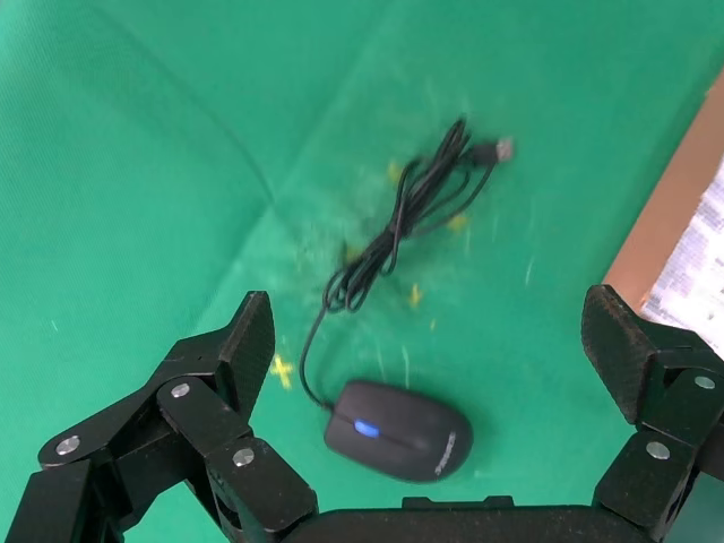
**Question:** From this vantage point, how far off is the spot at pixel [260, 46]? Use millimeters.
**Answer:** It's about 279 mm away.

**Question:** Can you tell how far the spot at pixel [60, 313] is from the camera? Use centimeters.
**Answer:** 28.1 cm from the camera.

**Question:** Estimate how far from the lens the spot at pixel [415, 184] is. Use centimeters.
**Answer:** 31.4 cm.

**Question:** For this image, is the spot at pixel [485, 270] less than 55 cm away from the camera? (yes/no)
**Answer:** yes

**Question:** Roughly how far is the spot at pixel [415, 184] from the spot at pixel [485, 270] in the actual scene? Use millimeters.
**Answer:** roughly 82 mm

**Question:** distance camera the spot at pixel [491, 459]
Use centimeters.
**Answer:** Its depth is about 37.8 cm.

